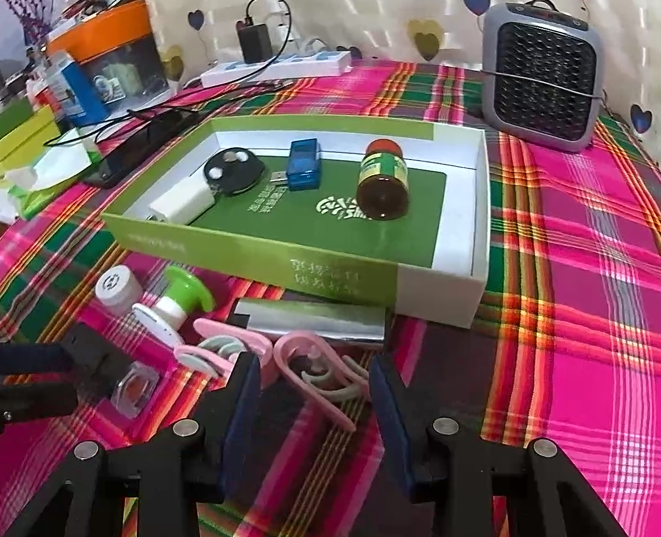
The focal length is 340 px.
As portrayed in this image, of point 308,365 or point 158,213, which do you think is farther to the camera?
point 158,213

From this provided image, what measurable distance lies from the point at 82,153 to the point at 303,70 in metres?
0.334

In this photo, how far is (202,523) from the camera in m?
0.102

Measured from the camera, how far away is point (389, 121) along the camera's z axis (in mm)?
237

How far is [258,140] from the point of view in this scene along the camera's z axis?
289 millimetres

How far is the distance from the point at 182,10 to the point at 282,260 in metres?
0.622

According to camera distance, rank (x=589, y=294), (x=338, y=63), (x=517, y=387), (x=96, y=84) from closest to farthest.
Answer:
(x=517, y=387) → (x=589, y=294) → (x=338, y=63) → (x=96, y=84)

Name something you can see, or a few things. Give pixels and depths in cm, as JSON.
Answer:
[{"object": "power strip", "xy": [276, 64], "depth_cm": 46.0}, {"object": "brown bottle", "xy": [382, 181], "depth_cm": 18.8}, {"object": "silver bar", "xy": [314, 326], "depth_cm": 15.4}, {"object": "blue USB stick", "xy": [304, 164], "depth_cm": 23.7}, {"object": "black key fob", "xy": [234, 170], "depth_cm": 24.5}, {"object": "white charger", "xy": [181, 203], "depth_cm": 21.6}]

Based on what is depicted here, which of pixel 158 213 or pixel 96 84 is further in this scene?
pixel 96 84

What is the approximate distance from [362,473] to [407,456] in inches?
2.21

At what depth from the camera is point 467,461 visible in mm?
64

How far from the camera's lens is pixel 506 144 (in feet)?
0.873

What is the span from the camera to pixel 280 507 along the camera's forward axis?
10.7cm

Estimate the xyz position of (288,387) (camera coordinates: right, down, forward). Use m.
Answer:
(-0.018, 0.052, 0.144)

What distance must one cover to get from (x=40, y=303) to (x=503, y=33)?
44.2 centimetres

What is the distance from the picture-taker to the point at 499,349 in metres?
0.143

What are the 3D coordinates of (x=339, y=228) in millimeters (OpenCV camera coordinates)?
(6, -25, 208)

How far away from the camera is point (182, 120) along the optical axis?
377 millimetres
